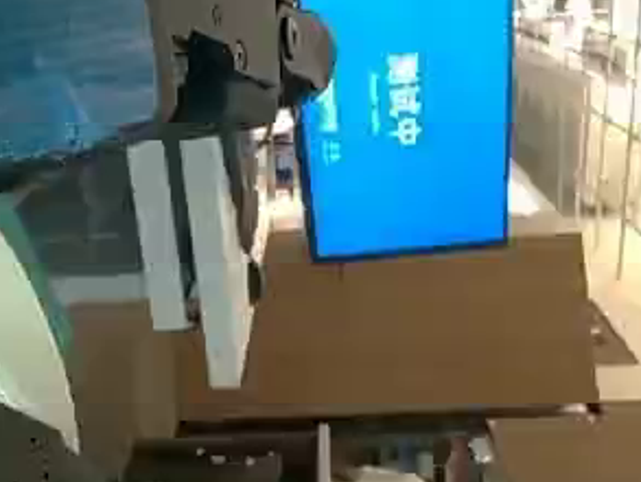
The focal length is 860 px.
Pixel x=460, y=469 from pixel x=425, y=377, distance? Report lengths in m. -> 0.42
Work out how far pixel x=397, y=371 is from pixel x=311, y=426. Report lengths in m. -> 0.43
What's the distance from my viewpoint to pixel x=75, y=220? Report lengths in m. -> 1.56
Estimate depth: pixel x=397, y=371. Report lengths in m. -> 3.70
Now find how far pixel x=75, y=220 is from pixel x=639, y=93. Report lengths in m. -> 4.02
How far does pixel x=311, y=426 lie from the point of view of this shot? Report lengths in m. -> 3.59
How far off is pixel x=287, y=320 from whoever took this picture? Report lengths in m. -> 3.79
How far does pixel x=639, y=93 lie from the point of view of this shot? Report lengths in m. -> 4.91
